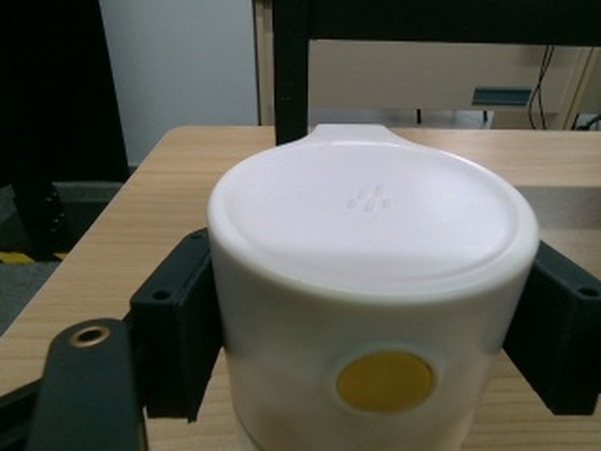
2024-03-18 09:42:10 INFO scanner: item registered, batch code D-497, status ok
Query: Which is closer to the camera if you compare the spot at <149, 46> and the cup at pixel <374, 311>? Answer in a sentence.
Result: In this photo, of the spot at <149, 46> and the cup at pixel <374, 311>, the one closer to the camera is the cup at pixel <374, 311>.
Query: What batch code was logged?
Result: D-497
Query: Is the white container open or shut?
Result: The white container is shut.
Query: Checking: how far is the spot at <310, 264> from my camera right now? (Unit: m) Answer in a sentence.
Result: The estimated depth of the spot at <310, 264> from the camera is 0.06 m.
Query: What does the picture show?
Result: A robot gripper's dark jaws are on either side of a white rounded container with a yellow button-like spot, above a light wooden table.
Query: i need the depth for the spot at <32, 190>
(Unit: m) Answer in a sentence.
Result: The image puts the spot at <32, 190> at a depth of 1.28 m.
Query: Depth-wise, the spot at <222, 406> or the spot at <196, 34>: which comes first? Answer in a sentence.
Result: Weighing the spot at <222, 406> against the spot at <196, 34> for camera distance, the nearer is the spot at <222, 406>.
